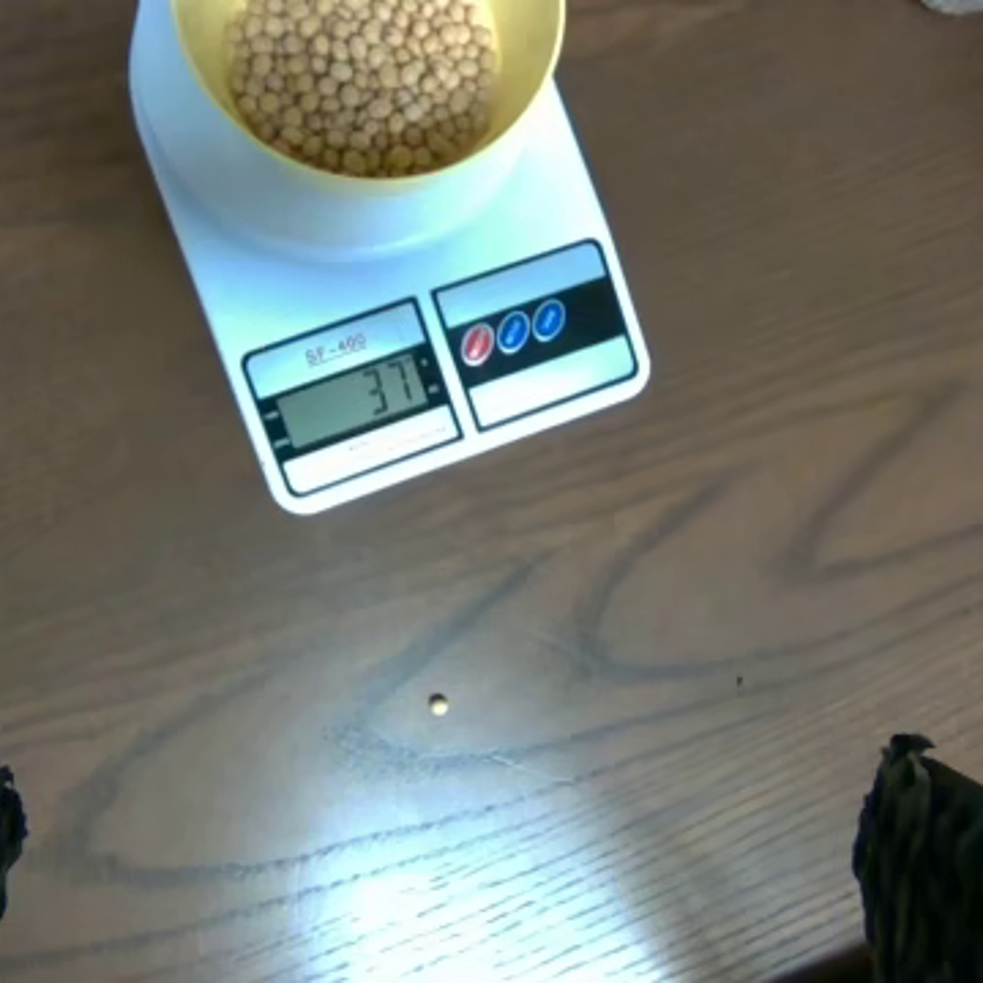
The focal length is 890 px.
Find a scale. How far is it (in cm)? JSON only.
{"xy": [424, 326], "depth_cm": 32.9}
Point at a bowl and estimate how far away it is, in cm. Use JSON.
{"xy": [528, 66], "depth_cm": 28.8}
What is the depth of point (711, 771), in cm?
35.6
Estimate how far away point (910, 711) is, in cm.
36.8
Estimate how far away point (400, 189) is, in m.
0.27
